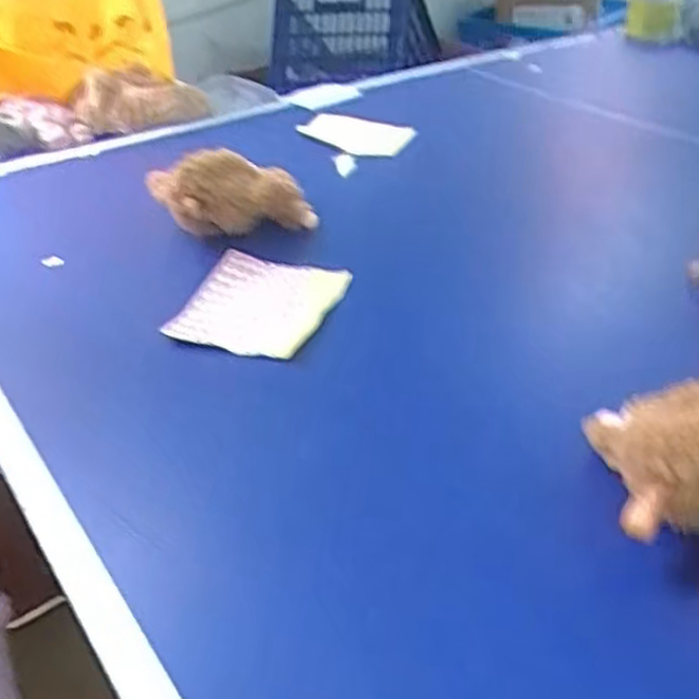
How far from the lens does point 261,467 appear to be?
491 mm

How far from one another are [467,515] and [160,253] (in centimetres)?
33.2

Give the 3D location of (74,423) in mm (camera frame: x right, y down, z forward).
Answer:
(-185, 49, 516)

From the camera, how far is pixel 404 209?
0.790m

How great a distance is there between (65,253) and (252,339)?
0.207 m

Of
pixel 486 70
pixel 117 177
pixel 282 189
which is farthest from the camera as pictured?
pixel 486 70

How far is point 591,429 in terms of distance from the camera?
1.341 ft

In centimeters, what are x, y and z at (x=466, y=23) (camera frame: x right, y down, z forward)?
(32.0, -88.9, 201.2)

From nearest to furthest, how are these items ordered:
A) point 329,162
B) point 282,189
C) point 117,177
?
point 282,189, point 117,177, point 329,162

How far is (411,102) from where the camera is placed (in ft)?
2.977

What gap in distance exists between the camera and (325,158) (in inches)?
29.79

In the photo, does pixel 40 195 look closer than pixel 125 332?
No

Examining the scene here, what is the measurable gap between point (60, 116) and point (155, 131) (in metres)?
0.140

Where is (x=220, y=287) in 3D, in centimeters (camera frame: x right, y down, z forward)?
(-9.7, -4.7, 56.8)

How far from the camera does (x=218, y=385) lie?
1.643 feet

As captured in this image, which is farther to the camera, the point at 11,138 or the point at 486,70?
the point at 486,70

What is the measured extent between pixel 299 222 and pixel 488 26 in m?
1.651

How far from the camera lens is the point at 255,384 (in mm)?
497

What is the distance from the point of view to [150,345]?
1.680 feet

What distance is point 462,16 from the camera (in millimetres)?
2011

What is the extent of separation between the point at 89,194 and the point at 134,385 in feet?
0.819

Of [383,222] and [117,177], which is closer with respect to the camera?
[117,177]

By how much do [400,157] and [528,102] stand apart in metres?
0.286
